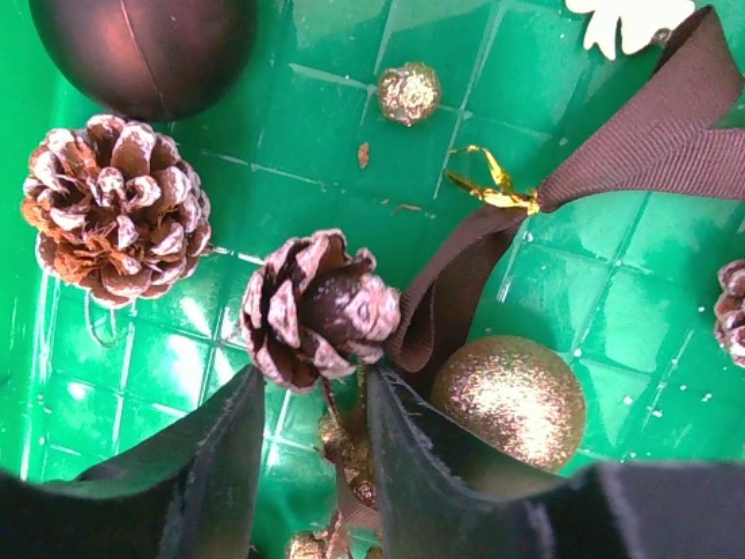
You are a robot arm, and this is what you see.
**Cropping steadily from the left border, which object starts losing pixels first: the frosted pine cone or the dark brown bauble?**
the dark brown bauble

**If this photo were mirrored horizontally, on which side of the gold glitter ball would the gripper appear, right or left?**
right

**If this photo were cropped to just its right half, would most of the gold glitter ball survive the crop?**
yes

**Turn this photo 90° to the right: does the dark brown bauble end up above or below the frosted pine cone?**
above

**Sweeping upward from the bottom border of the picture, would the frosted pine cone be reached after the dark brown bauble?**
no

